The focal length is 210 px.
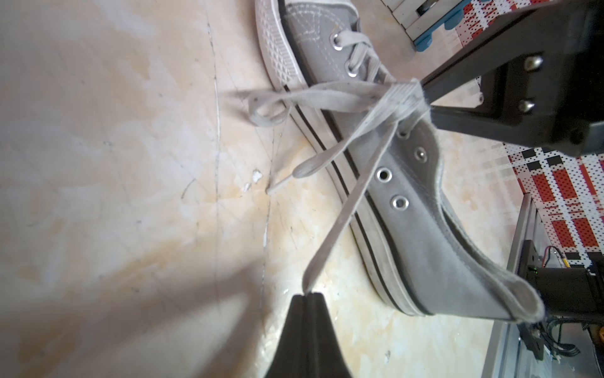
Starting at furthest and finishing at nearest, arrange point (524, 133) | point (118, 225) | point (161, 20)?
point (524, 133) → point (161, 20) → point (118, 225)

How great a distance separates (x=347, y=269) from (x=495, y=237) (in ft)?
1.024

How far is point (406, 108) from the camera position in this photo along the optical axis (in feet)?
0.352

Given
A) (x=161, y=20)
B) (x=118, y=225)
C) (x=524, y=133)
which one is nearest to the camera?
(x=118, y=225)

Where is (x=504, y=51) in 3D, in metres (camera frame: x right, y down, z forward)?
(0.109, -0.069, 0.116)

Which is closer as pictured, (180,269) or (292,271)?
(180,269)

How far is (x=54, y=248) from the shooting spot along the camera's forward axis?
0.071m

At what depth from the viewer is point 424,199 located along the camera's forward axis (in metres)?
0.120

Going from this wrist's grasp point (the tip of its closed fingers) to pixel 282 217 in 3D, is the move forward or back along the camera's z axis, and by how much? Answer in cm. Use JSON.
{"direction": "forward", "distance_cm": 2.7}

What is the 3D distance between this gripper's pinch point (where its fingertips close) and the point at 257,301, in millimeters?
25

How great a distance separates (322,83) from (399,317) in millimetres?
162

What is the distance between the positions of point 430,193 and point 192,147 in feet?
0.417

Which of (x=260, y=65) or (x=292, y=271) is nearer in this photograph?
(x=292, y=271)

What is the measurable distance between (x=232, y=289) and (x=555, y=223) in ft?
2.498

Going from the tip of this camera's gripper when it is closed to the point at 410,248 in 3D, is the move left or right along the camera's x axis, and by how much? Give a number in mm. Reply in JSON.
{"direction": "right", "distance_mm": 61}

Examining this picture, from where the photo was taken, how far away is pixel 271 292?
0.108 m

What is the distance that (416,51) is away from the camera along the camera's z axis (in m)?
0.309

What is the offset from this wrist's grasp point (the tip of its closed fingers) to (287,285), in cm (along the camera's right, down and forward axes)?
(-1.0, -0.1, 1.9)

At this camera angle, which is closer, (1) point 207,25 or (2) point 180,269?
(2) point 180,269

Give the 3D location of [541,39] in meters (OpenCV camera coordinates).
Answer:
(0.121, -0.070, 0.108)

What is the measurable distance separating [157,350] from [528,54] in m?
0.219

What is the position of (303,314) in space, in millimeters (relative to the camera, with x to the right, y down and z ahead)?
(-1, 45, 79)

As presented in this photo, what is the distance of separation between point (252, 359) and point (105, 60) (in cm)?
13.9

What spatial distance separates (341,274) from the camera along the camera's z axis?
0.137 m

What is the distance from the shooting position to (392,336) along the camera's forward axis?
0.488 feet

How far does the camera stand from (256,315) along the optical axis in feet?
0.335

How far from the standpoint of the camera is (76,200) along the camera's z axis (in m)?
0.076
